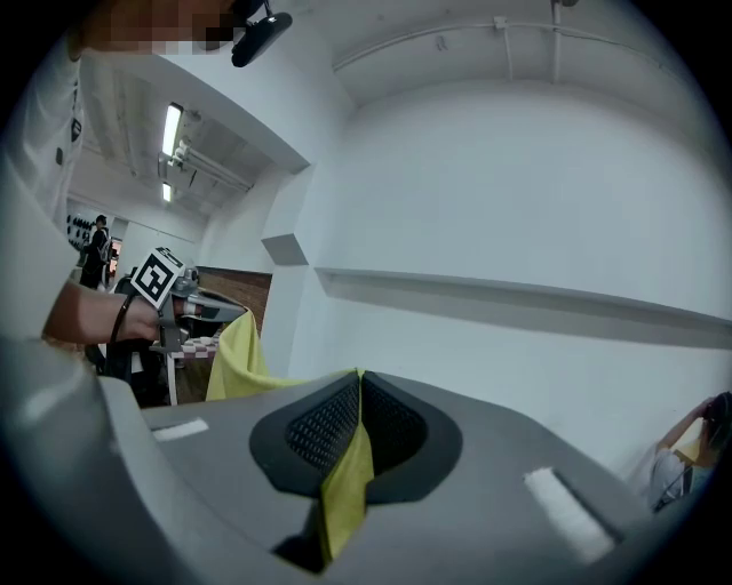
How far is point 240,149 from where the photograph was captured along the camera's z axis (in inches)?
73.91

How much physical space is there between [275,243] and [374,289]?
2.417 feet

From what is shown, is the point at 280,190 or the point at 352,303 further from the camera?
the point at 280,190

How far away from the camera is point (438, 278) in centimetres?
70.8

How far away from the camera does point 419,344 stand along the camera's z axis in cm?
80.1

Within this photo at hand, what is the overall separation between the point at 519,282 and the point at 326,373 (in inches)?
44.04

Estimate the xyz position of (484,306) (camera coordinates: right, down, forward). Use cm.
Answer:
(53.0, 7.5, 68.6)

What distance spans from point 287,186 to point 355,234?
0.713 metres

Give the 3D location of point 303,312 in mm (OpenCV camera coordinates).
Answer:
(-385, 138, 1023)

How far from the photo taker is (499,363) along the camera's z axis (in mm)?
603

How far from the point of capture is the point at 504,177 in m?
0.571

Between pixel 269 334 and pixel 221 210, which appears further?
pixel 221 210

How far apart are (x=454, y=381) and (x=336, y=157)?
1.637 metres

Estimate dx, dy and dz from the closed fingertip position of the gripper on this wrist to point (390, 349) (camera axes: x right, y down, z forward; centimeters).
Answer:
(13.4, 25.4, 75.9)

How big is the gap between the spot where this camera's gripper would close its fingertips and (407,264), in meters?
0.681

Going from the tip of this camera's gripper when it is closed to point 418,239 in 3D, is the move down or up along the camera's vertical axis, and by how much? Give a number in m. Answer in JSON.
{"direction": "up", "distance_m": 0.280}

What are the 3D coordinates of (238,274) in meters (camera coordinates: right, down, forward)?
(-1.831, -0.221, 2.146)

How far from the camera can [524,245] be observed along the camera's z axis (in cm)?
51.1

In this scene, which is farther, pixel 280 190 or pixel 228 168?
pixel 228 168

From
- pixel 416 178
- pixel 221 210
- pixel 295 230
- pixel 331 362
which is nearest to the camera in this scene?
pixel 416 178

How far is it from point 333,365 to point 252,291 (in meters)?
1.454

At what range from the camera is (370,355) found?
35.98 inches

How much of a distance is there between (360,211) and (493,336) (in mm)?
921

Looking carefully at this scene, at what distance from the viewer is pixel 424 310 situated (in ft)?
2.694

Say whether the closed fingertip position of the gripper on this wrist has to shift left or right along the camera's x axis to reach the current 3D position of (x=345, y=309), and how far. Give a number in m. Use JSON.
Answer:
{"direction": "left", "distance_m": 0.118}

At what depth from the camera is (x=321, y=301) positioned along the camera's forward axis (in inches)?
44.54

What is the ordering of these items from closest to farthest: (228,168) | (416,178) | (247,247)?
(416,178)
(247,247)
(228,168)
